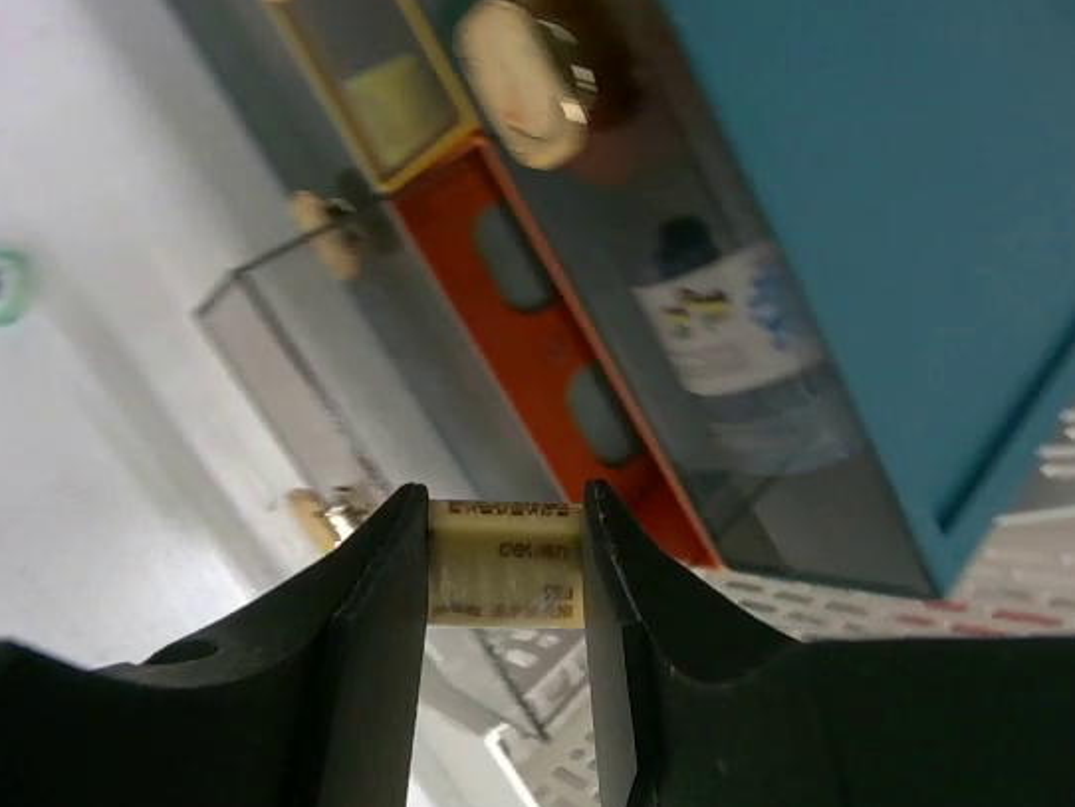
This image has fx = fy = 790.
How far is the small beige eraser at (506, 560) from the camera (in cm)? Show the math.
Real size: about 2.0 cm
Edges: (506, 502), (506, 627)
Size in the image = 627 - 502 = 125 px
Distance = focal length * real size / size in the image = 790 * 2.0 / 125 = 12.6 cm
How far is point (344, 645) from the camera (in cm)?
7.5
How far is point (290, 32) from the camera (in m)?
0.266
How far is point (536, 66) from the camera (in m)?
0.181
